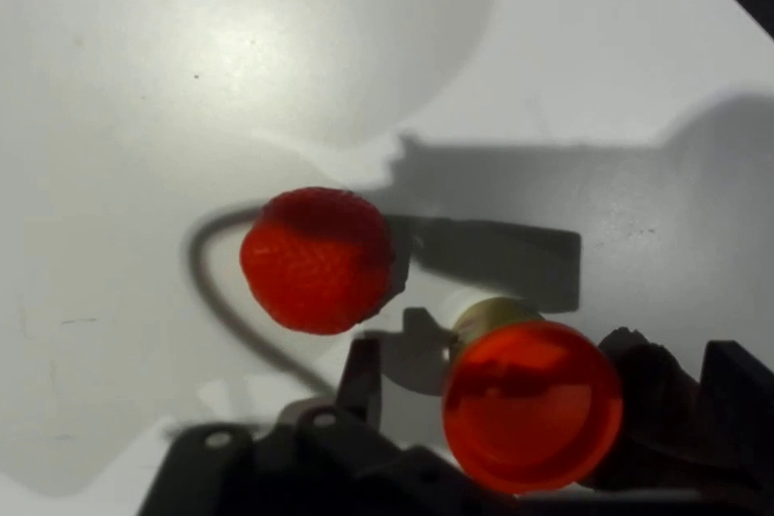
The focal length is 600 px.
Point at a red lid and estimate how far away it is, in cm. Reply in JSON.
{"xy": [531, 410], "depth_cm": 16.9}
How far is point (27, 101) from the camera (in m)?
0.19
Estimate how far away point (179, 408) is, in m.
0.22
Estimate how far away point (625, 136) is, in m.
0.20
